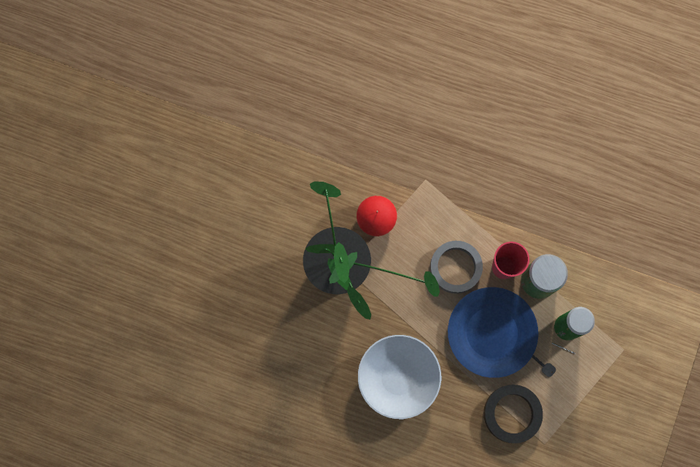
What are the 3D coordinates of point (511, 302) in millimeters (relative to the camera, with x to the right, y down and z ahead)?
(323, 138, 2147)

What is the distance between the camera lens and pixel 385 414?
2.076m

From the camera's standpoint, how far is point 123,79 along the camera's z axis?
3.151 meters

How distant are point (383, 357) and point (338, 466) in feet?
0.756

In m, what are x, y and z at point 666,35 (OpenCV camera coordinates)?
(0.938, -0.586, 3.177)

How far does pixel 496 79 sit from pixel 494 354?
4.060 ft

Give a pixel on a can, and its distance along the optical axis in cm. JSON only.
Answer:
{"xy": [574, 323], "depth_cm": 201.8}

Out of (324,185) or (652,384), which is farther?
(652,384)

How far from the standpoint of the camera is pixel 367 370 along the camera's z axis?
211.3cm

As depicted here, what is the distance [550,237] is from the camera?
3.066 m

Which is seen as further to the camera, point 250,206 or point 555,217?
point 555,217

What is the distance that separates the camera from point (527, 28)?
10.434 feet

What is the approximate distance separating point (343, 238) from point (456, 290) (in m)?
0.260

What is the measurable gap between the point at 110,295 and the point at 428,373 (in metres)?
0.657

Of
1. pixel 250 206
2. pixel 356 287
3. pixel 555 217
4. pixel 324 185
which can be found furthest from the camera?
pixel 555 217

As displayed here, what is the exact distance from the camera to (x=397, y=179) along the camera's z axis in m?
3.097

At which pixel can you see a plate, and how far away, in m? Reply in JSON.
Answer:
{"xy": [493, 332], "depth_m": 2.145}

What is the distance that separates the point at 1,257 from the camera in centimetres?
217.6

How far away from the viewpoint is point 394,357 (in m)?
2.135
